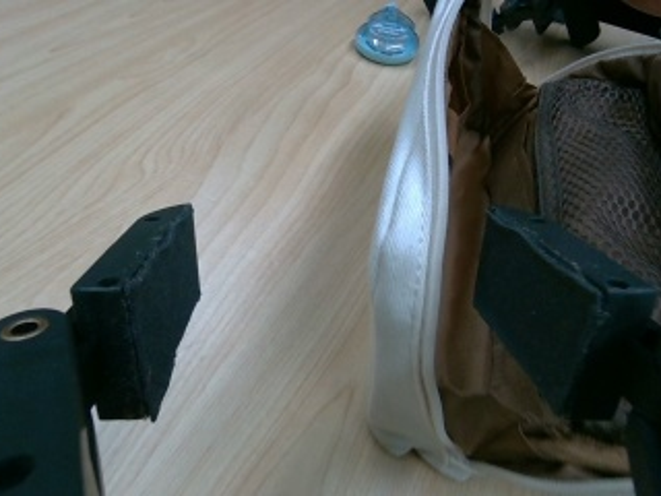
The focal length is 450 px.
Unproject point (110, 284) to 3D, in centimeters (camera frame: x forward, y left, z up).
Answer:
(7.2, 3.6, -0.6)

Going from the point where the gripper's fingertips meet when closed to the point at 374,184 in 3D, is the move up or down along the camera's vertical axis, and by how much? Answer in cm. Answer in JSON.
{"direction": "up", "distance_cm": 3.2}

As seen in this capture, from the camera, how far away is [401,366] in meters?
0.133

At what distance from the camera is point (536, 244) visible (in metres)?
0.088

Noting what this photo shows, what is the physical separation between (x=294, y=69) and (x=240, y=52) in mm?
44

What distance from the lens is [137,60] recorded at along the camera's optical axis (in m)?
0.313

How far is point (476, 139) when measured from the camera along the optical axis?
0.245m

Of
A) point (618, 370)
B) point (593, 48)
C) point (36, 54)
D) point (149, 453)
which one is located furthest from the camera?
point (593, 48)

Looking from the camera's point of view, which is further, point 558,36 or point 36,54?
point 558,36

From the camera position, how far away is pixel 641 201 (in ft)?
0.561

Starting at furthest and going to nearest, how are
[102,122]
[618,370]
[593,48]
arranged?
[593,48]
[102,122]
[618,370]

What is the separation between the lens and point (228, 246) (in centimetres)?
21.9

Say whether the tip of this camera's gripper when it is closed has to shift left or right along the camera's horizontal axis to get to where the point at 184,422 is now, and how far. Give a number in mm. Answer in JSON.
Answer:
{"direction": "left", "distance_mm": 54}

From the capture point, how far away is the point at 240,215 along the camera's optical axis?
23.4 cm

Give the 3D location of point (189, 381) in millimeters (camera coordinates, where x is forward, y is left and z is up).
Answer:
(175, 56, -53)

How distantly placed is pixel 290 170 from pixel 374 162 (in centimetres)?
5.3

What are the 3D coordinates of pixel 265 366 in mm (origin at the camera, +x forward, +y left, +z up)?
(184, 27, -49)

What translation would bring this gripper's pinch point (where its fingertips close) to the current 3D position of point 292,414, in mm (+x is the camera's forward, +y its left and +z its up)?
(66, 14, -69)

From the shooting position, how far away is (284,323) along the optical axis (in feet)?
0.649

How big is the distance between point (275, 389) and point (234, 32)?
0.300 meters

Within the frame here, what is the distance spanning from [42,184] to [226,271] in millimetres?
113

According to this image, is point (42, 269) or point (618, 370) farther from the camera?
point (42, 269)

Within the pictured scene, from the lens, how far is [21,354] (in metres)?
0.063

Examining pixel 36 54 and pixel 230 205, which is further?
pixel 36 54

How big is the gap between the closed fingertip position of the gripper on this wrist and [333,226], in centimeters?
13.1

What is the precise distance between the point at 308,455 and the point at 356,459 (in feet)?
0.058

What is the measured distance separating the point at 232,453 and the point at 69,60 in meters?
0.290
